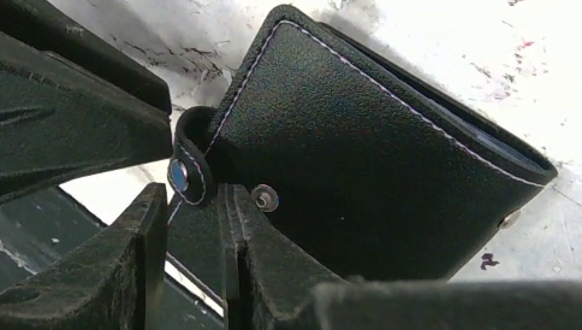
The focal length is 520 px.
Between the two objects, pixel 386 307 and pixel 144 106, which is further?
pixel 144 106

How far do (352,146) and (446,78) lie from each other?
30 mm

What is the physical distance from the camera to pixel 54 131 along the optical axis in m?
0.130

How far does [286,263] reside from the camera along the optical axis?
0.293ft

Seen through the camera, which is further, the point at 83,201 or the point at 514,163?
the point at 83,201

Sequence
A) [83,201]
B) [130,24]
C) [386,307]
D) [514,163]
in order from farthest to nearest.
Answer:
[83,201] → [130,24] → [514,163] → [386,307]

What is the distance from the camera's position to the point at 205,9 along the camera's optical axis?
0.537 ft

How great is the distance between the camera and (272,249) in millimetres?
95

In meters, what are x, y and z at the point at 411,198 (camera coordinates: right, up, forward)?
(0.030, -0.008, 0.139)

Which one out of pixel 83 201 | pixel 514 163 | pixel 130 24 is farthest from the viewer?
pixel 83 201

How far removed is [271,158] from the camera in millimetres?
150

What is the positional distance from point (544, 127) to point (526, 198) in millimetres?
19

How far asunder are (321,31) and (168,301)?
0.504 feet

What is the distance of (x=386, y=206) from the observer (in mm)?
142

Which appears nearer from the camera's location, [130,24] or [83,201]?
[130,24]

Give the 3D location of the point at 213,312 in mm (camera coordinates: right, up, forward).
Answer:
(-33, -62, 222)

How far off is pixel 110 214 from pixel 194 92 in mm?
84

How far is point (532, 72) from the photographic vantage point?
0.433 ft

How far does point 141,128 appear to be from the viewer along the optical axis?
138 millimetres

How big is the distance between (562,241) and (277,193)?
75 millimetres

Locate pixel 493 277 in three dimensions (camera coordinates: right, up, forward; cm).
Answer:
(5.6, -3.1, 15.9)

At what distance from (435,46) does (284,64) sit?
1.54 inches

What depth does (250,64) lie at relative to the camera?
0.140 meters
